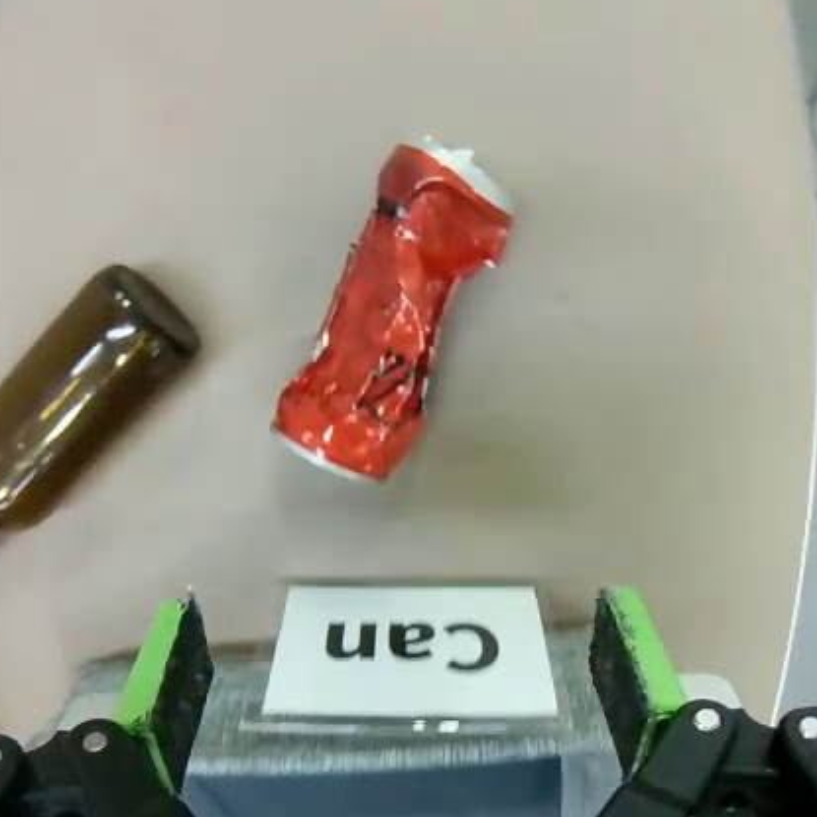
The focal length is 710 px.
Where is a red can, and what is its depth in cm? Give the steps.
Position in the image: (394, 312)
Endpoints: (329, 466), (470, 150)
Size in the image = sqrt((470 - 329)**2 + (466 - 150)**2) = 346 px
True size ~ 12.9 cm
Depth = focal length * true size / size in the image = 710 * 12.9 / 346 = 26.5 cm
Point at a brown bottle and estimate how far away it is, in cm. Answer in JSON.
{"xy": [46, 428], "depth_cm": 26.2}
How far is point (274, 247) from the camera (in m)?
0.300
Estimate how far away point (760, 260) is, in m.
0.296
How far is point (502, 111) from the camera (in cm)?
29.0
